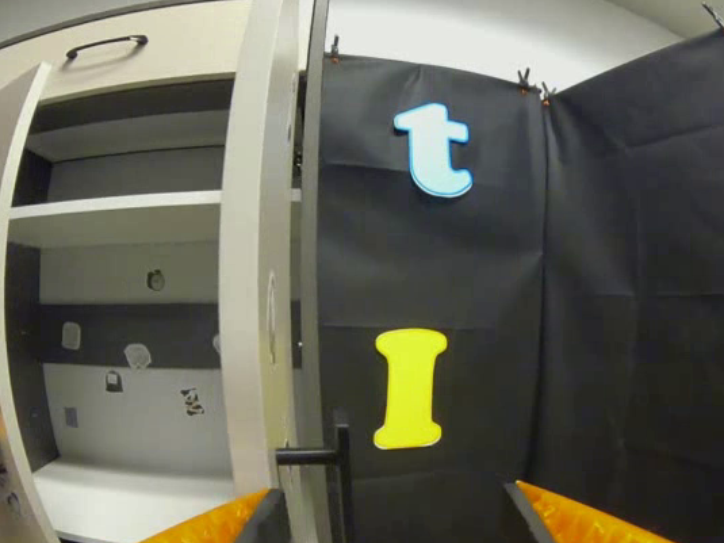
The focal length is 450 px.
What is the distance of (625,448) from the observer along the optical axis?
48.3 cm

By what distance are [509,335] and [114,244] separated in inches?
21.87

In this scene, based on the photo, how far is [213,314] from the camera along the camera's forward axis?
0.44m

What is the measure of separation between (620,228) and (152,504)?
705 millimetres

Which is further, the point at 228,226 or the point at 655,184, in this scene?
the point at 655,184

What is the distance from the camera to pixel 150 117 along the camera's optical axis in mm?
316

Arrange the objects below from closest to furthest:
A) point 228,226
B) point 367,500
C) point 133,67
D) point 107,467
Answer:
1. point 228,226
2. point 133,67
3. point 107,467
4. point 367,500

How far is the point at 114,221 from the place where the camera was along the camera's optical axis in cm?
29.5

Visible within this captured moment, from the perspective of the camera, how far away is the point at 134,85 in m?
0.26

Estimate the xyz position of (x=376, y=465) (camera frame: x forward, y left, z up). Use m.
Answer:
(0.544, -0.017, -0.302)

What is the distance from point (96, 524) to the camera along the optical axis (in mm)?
259

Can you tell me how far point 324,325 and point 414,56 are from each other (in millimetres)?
546

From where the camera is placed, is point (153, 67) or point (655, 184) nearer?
point (153, 67)

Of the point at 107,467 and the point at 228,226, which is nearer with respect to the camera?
the point at 228,226

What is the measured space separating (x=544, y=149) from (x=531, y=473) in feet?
2.12

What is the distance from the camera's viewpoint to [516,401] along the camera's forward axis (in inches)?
24.38

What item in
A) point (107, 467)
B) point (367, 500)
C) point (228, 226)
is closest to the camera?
point (228, 226)

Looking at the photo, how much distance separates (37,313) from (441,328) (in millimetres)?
526

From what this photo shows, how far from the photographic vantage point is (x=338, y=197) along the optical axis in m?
0.58

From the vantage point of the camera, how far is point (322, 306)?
554mm

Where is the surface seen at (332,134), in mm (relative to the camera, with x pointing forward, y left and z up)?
(590, 44, 221)

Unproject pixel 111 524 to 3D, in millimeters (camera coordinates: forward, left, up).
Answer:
(265, 221, -238)

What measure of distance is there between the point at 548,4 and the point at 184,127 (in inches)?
42.21
